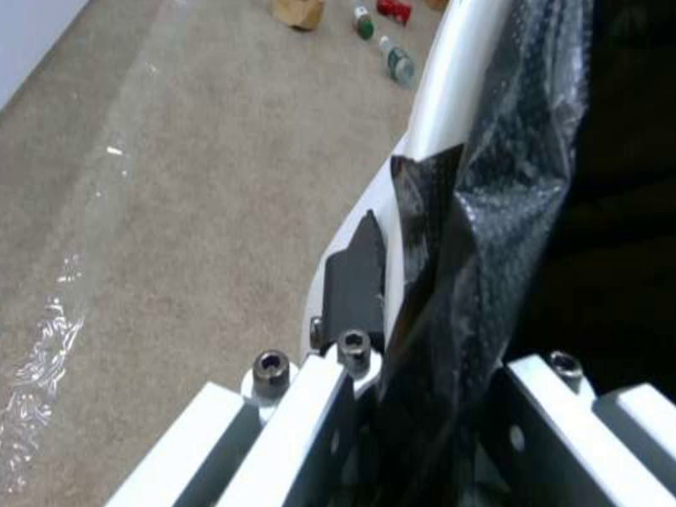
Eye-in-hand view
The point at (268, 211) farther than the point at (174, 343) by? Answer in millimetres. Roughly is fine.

186

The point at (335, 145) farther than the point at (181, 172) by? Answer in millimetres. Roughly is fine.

168

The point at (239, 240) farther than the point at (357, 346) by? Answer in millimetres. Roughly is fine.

568

